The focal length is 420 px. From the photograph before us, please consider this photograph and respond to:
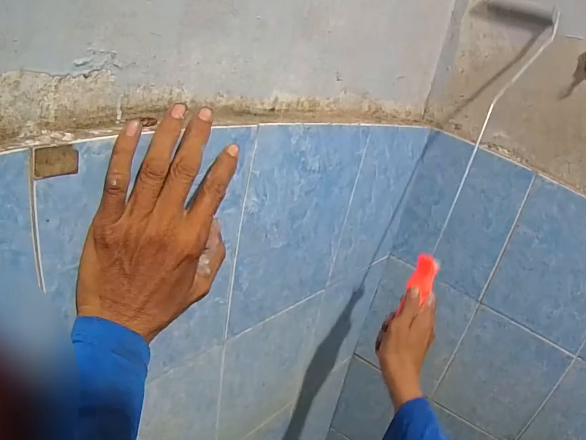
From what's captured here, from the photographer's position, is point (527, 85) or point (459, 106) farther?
point (459, 106)

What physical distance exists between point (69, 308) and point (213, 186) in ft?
0.47

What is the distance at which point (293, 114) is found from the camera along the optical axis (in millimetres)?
450

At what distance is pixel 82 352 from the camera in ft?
0.77

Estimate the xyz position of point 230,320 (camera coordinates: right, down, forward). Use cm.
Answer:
(-7.2, 11.0, 45.7)

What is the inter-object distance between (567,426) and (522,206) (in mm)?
416

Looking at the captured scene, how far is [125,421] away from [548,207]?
61.7cm

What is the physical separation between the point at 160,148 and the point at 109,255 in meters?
0.08

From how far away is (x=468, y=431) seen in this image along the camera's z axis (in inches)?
28.38

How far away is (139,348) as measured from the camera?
273 mm

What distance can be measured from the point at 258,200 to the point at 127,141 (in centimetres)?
17.2

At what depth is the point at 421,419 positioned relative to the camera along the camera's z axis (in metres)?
0.42

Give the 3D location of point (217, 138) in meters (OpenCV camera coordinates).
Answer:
(-0.063, -0.068, 0.339)

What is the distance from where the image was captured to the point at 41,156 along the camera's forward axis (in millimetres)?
222

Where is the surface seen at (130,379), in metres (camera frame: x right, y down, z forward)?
(-0.116, 0.105, 0.258)

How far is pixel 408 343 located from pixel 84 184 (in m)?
0.41

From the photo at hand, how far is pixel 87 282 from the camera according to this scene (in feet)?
0.89

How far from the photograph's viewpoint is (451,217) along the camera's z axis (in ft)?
2.18

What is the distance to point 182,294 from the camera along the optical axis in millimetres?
303
